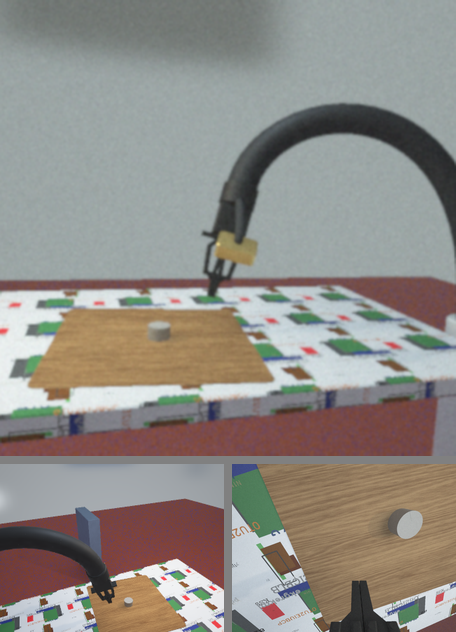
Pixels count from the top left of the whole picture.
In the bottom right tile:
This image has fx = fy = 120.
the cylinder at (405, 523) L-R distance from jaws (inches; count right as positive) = 2.4
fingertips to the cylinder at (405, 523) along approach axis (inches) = 2.7
